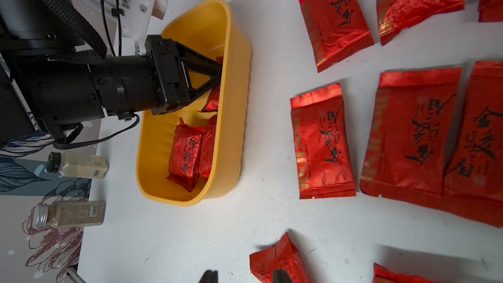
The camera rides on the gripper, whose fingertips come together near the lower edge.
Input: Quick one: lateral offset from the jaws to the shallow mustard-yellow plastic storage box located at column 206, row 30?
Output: Left 55 millimetres.
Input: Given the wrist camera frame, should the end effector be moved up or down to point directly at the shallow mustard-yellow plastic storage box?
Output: Up.
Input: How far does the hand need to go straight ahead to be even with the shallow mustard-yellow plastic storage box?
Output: About 282 millimetres.
